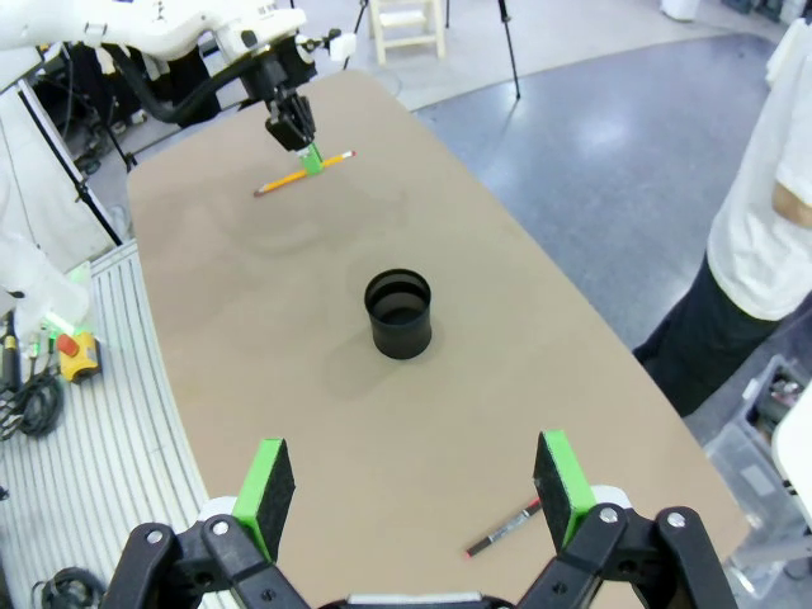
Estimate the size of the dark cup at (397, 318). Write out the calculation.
Actual size ~ 11.8 cm
Endpoints: (397, 269), (397, 358)
Size in pixels = 358 - 269 = 89 px
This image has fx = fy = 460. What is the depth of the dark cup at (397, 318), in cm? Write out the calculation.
Depth = focal length * actual size / size in pixels = 460 * 11.8 / 89 = 61.0 cm
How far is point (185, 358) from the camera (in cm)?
64.3
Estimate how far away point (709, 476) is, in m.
0.505
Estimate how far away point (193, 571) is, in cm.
8.5
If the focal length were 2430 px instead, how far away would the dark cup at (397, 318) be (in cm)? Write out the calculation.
Depth = focal length * actual size / size in pixels = 2430 * 11.8 / 89 = 322.2 cm
